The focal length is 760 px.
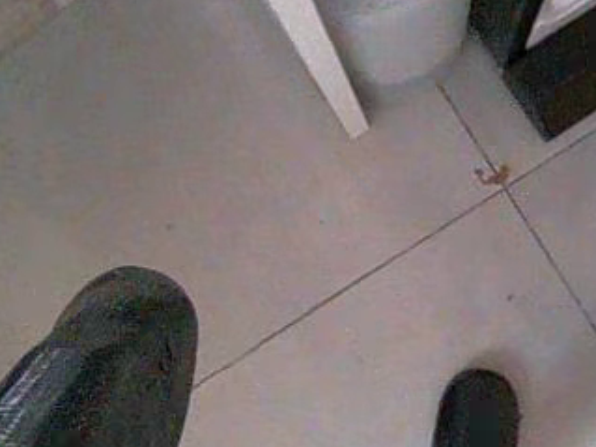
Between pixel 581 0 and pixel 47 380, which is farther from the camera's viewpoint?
pixel 581 0

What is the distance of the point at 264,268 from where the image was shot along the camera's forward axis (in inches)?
27.05

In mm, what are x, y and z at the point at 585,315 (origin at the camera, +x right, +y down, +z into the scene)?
(247, 78, 627)

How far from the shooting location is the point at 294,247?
683 millimetres

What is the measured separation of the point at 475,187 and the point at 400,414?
0.21 meters

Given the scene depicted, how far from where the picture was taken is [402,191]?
66.7 cm

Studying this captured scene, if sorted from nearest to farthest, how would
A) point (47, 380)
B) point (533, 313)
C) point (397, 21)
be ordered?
point (47, 380), point (397, 21), point (533, 313)

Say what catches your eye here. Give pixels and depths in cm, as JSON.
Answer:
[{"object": "floor tiles", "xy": [344, 204], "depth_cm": 67.6}]

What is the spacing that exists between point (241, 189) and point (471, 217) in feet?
0.68

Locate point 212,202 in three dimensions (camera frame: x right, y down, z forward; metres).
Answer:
(-0.076, -0.018, 0.701)

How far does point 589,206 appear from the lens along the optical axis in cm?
62.5

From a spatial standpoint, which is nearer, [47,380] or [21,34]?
[47,380]

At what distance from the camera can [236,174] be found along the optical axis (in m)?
0.70

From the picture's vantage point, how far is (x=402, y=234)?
66.5 cm

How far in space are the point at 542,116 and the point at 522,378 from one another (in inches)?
8.78

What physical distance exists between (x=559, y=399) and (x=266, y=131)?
34.9 cm

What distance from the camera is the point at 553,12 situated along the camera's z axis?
1.803ft

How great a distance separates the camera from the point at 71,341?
81mm
